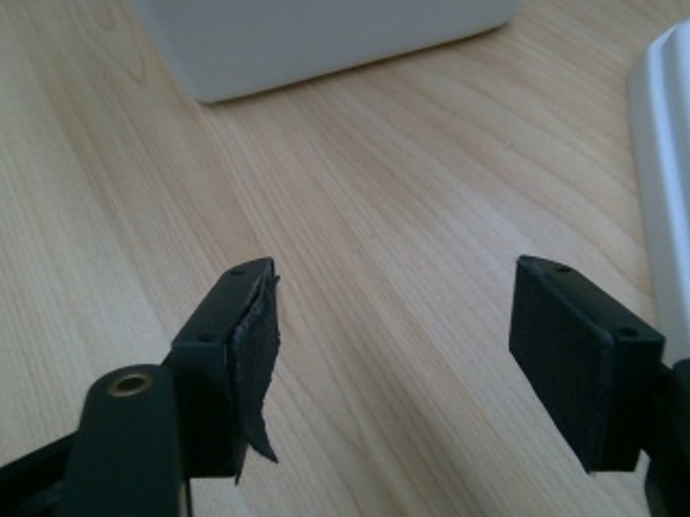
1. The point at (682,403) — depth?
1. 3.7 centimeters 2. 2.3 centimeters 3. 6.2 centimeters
3
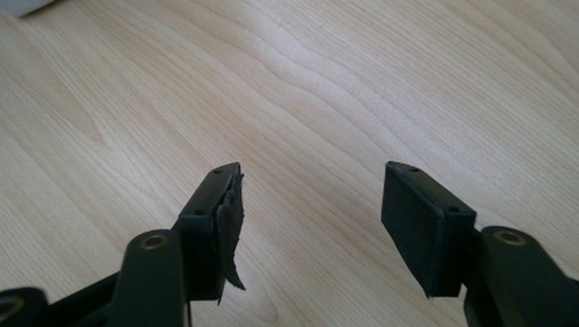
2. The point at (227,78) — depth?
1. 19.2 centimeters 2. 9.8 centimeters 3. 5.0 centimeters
1
